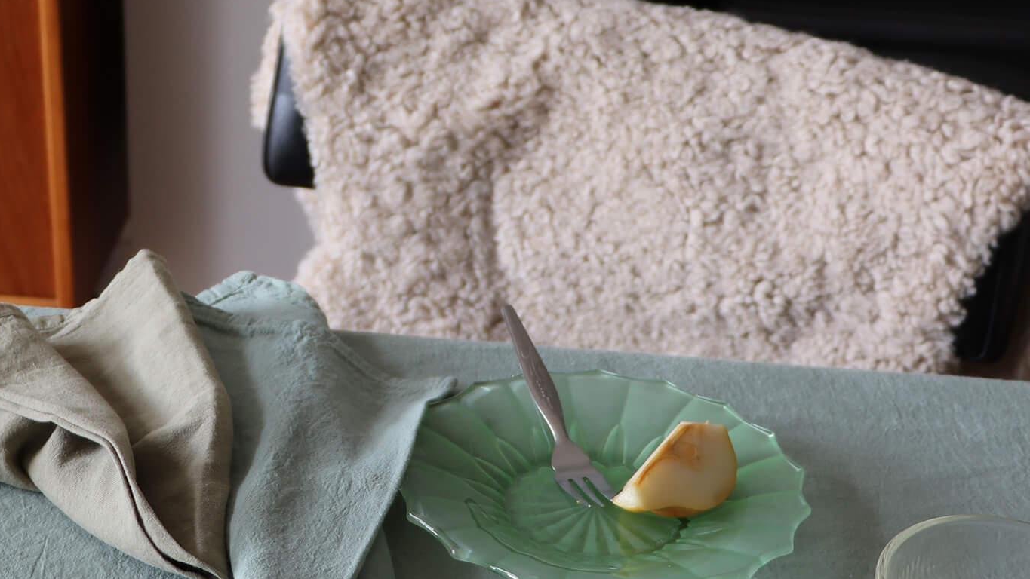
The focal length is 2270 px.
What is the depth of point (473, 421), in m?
0.992
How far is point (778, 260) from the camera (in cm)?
135.1
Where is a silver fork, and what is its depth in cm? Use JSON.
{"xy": [553, 418], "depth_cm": 98.0}
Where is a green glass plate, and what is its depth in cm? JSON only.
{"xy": [570, 539], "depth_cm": 92.9}
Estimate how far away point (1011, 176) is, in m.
1.266
